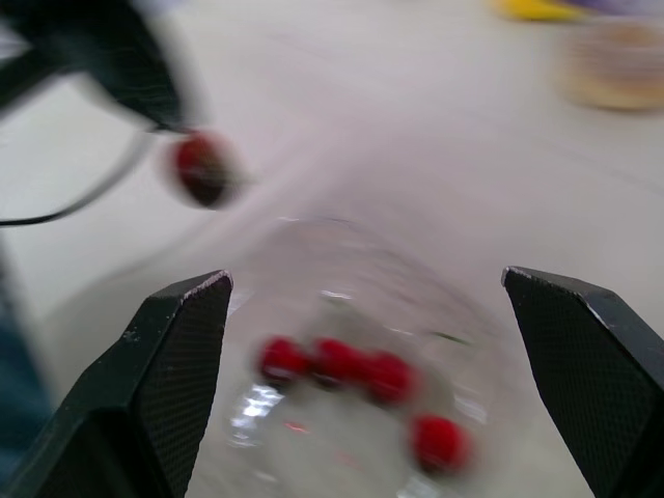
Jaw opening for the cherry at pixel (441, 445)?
29 millimeters
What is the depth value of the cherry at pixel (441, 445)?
196 millimeters
